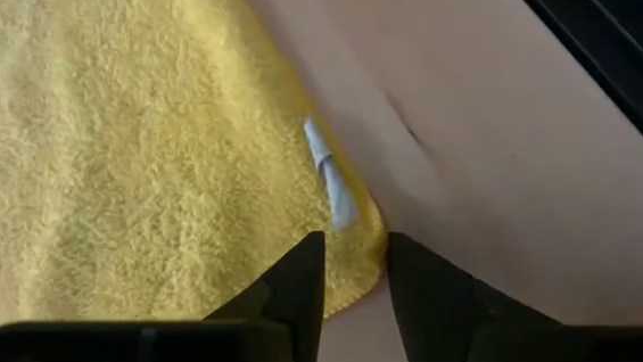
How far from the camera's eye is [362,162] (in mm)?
118

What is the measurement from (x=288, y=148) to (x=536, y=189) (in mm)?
76

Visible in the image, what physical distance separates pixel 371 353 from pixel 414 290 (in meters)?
0.040

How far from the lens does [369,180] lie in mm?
117

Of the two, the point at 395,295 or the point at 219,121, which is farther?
the point at 219,121

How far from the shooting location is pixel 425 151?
113 millimetres

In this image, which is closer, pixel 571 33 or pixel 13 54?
pixel 571 33

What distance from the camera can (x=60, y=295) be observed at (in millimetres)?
139

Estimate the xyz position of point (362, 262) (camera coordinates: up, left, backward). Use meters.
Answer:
(-0.024, -0.012, -0.110)

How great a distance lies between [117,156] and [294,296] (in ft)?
0.359

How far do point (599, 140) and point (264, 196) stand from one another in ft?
0.328

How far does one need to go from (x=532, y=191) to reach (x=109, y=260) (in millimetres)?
144

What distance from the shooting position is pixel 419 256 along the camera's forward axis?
85 mm

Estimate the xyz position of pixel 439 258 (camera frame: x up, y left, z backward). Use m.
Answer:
(-0.018, -0.027, -0.083)

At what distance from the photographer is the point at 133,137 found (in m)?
0.141

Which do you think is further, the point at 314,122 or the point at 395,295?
the point at 314,122

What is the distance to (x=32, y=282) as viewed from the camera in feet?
0.470

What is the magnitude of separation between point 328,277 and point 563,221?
0.068 m

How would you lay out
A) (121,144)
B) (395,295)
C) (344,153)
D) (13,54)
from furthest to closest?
(13,54) > (121,144) > (344,153) > (395,295)

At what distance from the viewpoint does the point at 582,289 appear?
0.096m

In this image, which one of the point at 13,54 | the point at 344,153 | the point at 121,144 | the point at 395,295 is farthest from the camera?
the point at 13,54

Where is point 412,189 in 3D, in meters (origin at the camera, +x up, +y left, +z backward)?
(-0.003, -0.028, -0.113)

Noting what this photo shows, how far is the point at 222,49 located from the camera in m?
0.136
